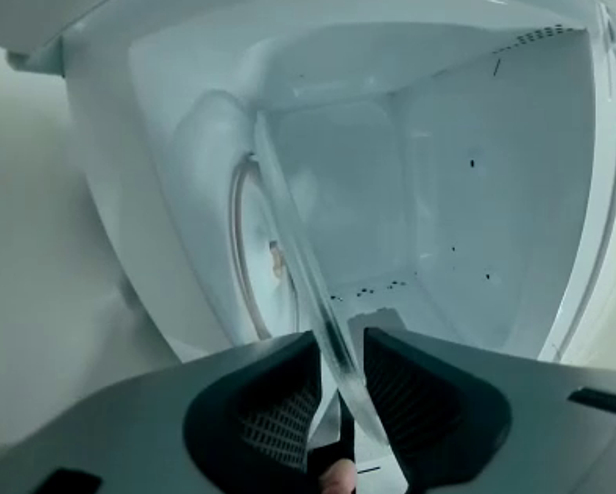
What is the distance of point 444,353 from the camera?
0.229 feet

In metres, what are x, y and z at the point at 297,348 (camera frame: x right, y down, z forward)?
(-0.005, 0.039, 0.089)

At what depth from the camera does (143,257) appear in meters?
0.08

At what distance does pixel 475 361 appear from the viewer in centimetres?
6.1

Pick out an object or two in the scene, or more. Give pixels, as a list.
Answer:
- clear glass turntable plate (298, 268)

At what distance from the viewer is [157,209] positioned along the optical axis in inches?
2.91

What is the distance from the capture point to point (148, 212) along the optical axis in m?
0.07

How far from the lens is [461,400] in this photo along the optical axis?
1.93 inches

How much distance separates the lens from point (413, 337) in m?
0.09

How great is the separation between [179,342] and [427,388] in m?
0.10

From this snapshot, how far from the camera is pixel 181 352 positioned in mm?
102

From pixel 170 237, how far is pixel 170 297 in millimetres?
26

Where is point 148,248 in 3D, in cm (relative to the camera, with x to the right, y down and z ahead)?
(-5.8, 0.2, 7.9)

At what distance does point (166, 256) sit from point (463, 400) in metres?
0.10
